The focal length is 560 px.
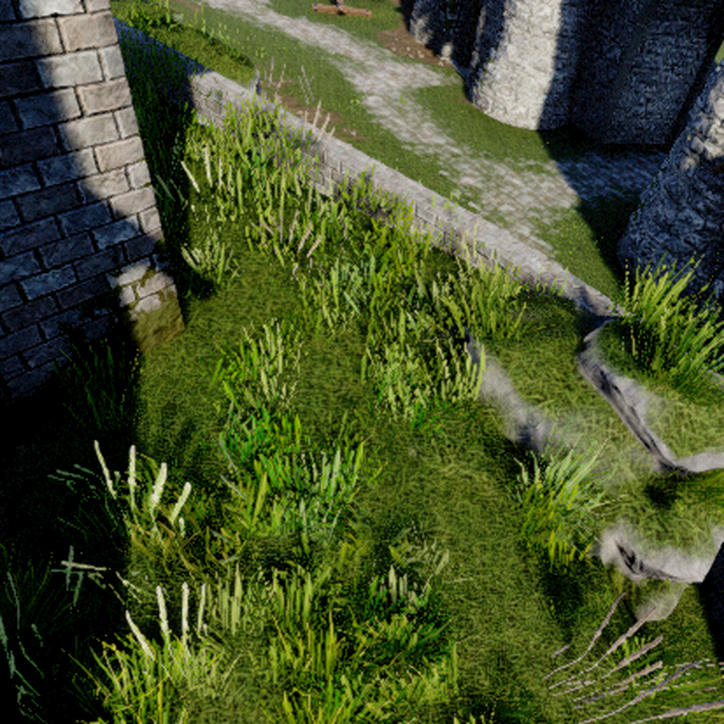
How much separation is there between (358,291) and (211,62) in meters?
11.5

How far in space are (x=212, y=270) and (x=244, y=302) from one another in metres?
0.64

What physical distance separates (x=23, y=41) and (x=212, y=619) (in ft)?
11.9

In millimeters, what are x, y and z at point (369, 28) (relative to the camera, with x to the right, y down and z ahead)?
(655, -16394, 30627)

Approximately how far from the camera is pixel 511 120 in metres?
24.0

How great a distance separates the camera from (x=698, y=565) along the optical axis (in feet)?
14.1

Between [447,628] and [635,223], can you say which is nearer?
[447,628]

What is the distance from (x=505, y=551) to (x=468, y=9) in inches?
1127

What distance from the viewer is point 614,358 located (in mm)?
4882

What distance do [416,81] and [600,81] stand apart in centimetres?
789

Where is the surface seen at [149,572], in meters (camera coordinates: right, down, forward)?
(-1.48, 1.52, 4.07)

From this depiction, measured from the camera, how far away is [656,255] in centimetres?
1595

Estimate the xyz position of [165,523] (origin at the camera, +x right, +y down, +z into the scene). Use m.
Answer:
(-1.46, 1.25, 4.37)

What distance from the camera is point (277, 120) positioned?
9.51 m

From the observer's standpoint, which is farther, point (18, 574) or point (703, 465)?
point (703, 465)

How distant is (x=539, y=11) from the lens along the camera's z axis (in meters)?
21.7

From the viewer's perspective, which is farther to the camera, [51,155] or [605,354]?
[605,354]

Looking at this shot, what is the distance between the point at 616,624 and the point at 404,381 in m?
2.80

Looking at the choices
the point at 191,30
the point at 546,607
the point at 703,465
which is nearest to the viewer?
the point at 546,607

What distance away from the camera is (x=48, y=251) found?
4.50 metres

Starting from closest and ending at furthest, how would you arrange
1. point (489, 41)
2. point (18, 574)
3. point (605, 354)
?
point (18, 574)
point (605, 354)
point (489, 41)

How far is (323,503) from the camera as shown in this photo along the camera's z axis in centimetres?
456

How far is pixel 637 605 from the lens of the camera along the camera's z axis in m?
4.45
